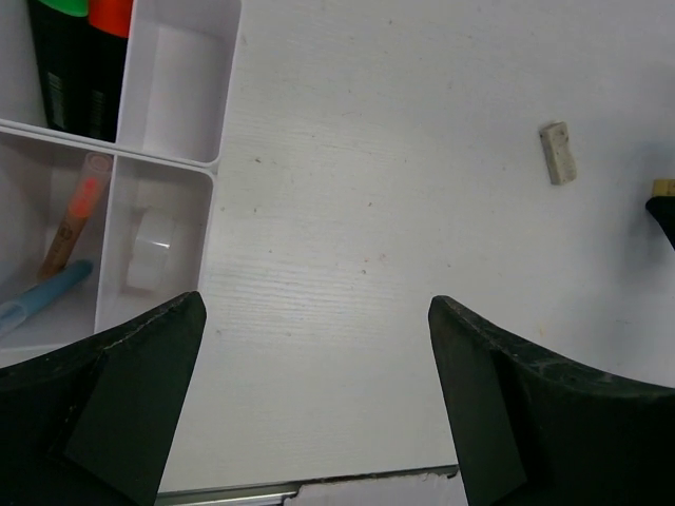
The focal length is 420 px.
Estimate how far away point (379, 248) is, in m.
0.344
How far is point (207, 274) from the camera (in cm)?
30.5
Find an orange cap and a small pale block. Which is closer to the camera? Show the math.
Orange cap: at (111, 23), depth ~ 20.4 cm
Small pale block: at (554, 134), depth ~ 36.6 cm
Depths: 20.4 < 36.6
Answer: orange cap
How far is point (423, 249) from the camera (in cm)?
35.8
